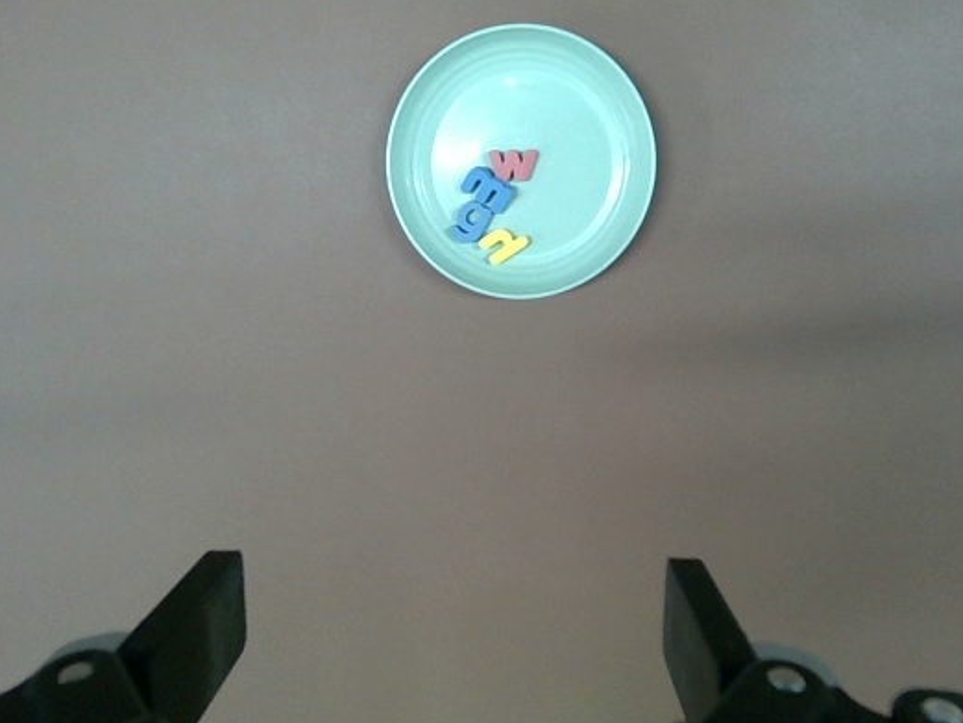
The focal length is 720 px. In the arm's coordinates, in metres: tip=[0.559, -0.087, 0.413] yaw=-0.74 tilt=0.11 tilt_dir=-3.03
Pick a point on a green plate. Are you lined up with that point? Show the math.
Green plate: pixel (579, 130)
Where the gripper would land: (526, 310)
Error right in the picture ~ 0.042 m
Error up in the picture ~ 0.139 m
Picture right, in the arm's axes = (cos(yaw), sin(yaw)) = (cos(-0.74), sin(-0.74)) = (0.738, -0.674)
Picture up, in the arm's axes = (-sin(yaw), cos(yaw)) = (0.674, 0.738)
Move = error right * picture right + error up * picture up = 0.042 * (0.738, -0.674) + 0.139 * (0.674, 0.738) = (0.125, 0.074) m
New position = tip + move = (0.559, -0.087) + (0.125, 0.074) = (0.684, -0.013) m
Length of the move = sqrt(0.125**2 + 0.074**2) = 0.145 m
Lined up (within 0.02 m)? 0.145 >= 0.02, so no
